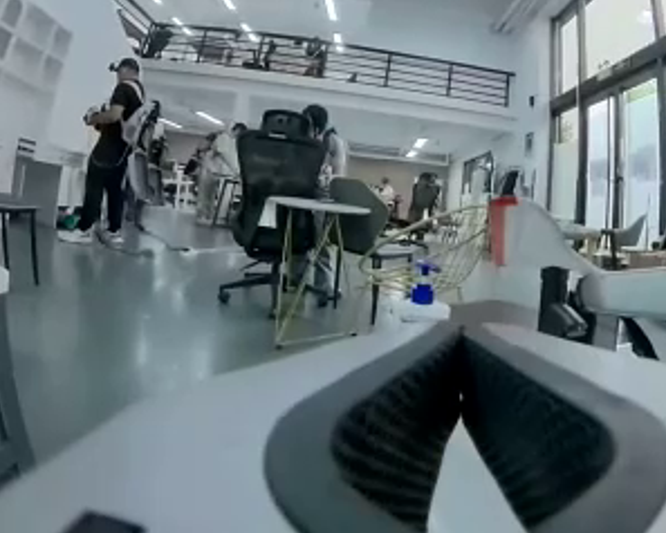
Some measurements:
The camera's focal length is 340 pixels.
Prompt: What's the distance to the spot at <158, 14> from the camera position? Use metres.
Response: 7.366

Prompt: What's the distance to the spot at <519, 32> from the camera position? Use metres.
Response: 4.607

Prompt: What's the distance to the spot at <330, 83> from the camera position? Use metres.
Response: 5.414

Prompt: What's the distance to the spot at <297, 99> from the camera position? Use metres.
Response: 5.594

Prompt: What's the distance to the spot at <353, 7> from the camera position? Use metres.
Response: 5.855

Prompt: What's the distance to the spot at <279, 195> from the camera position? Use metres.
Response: 1.914

